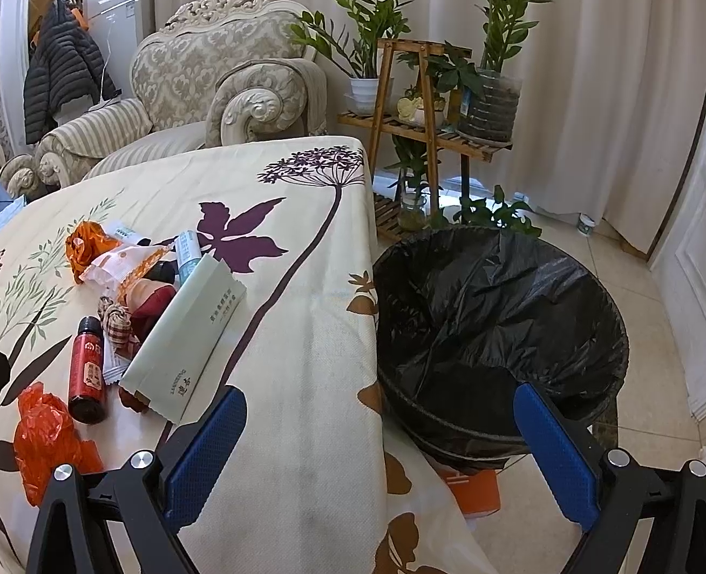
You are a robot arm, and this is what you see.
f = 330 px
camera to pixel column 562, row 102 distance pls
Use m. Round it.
Approx. 1.06 m
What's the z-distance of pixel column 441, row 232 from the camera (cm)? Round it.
Approx. 38 cm
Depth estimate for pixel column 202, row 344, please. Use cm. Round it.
Approx. 15 cm
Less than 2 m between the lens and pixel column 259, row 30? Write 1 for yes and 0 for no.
1
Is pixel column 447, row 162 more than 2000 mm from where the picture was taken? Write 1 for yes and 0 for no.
0
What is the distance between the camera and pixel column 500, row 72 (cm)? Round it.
Approx. 70 cm
